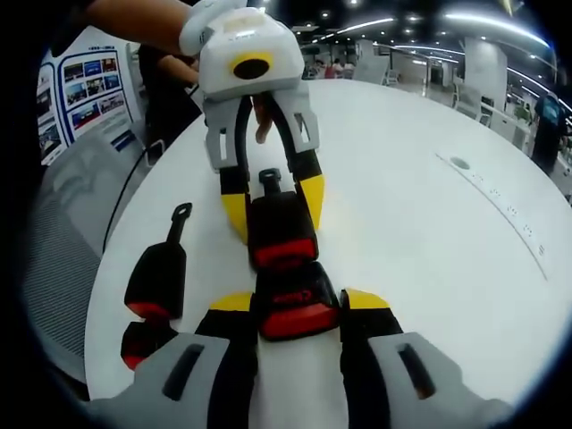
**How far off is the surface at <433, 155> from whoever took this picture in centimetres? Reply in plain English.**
It's roughly 25.8 cm from the lens.

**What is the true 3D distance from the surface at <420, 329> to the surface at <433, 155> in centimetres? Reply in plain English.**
approx 29.8 cm

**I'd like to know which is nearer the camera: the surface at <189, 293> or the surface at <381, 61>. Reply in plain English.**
That would be the surface at <189, 293>.

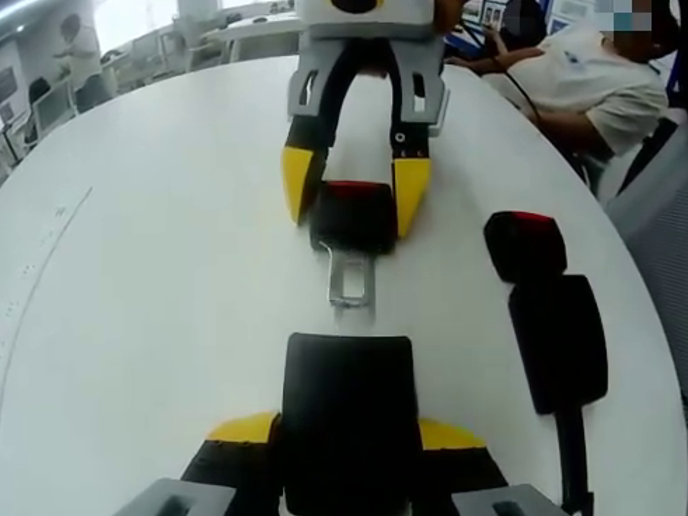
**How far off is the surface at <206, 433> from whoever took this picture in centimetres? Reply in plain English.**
It's roughly 10.9 cm from the lens.

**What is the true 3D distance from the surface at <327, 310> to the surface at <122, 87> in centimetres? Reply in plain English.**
approx 408.2 cm

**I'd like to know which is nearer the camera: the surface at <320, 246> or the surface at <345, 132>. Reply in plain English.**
That would be the surface at <320, 246>.

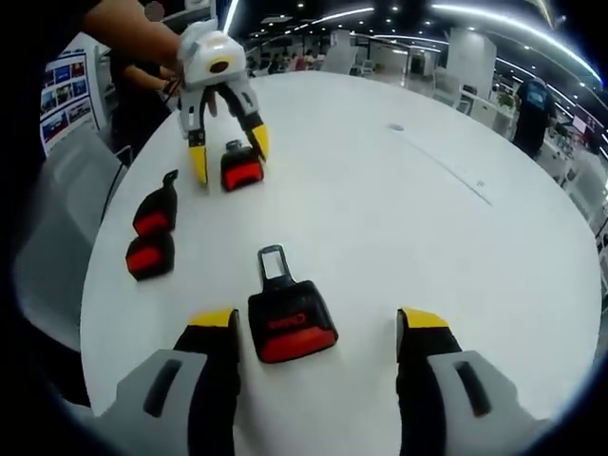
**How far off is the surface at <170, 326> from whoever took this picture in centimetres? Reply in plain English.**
It's roughly 12.2 cm from the lens.

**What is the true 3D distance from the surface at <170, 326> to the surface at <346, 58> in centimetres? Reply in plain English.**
approx 166.2 cm

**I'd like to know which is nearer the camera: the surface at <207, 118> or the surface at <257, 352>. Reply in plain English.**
That would be the surface at <257, 352>.

